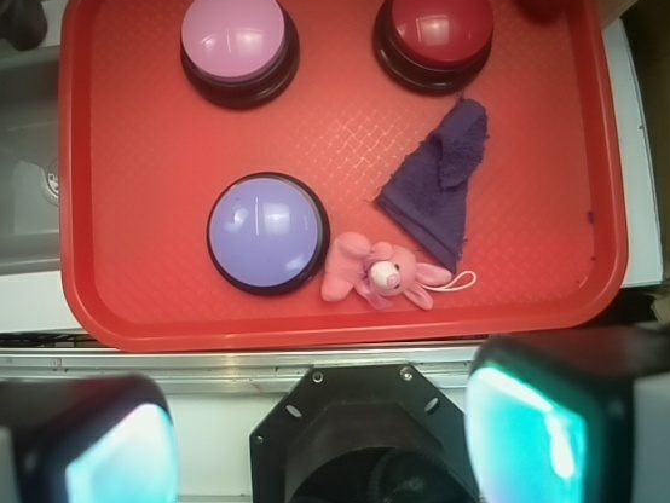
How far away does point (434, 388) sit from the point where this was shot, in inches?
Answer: 10 inches
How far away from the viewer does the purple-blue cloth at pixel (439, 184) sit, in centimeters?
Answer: 28 centimeters
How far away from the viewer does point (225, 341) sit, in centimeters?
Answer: 27 centimeters
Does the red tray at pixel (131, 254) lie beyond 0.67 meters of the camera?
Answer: No
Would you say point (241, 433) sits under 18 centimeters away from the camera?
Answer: No
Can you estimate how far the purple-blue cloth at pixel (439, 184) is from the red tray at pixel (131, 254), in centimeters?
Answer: 22 centimeters
